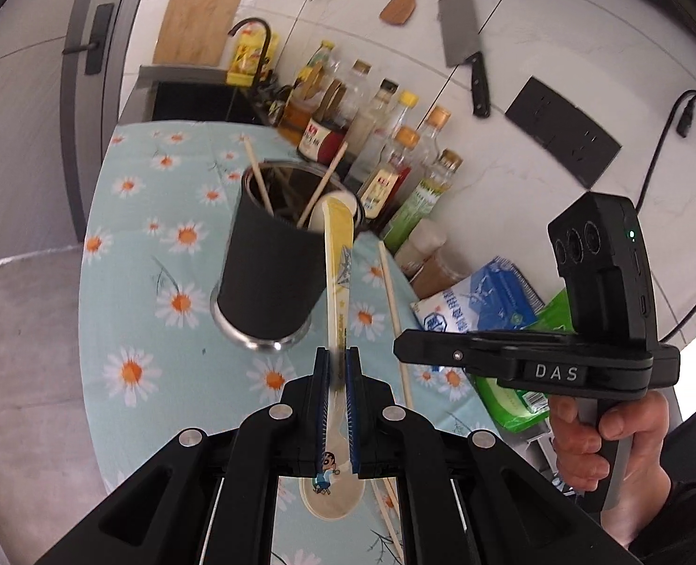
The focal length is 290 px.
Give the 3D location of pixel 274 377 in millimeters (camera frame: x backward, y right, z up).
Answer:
(-282, -76, -98)

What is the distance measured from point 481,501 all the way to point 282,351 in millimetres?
278

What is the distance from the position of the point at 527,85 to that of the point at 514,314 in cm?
34.6

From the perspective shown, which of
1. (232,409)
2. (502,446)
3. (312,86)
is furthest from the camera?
(312,86)

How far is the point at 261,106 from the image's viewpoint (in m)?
0.751

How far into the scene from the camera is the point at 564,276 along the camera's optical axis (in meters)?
0.164

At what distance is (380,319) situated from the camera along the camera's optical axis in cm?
40.2

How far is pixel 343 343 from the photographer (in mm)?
122

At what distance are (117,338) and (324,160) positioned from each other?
527 millimetres

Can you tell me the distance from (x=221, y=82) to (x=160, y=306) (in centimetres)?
95.3

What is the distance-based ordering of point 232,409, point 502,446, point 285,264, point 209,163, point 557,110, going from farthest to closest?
point 209,163 → point 557,110 → point 232,409 → point 285,264 → point 502,446

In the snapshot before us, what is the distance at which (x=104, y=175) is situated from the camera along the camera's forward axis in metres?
0.330

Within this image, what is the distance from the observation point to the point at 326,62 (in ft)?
1.744

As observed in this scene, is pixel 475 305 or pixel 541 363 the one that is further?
pixel 475 305

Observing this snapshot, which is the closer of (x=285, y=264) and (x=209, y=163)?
(x=285, y=264)

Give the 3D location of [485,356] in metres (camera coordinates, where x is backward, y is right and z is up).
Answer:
(-0.127, 0.067, -0.036)

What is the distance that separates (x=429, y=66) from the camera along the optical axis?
42.9 cm

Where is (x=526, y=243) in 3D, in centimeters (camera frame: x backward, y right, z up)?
(-37.1, 26.6, 5.8)

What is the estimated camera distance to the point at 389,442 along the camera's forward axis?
0.072 metres

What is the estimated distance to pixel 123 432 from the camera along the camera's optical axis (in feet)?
0.567

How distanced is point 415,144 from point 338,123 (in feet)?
0.743

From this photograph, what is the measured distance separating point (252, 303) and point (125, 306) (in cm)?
15.2

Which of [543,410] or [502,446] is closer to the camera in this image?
[502,446]
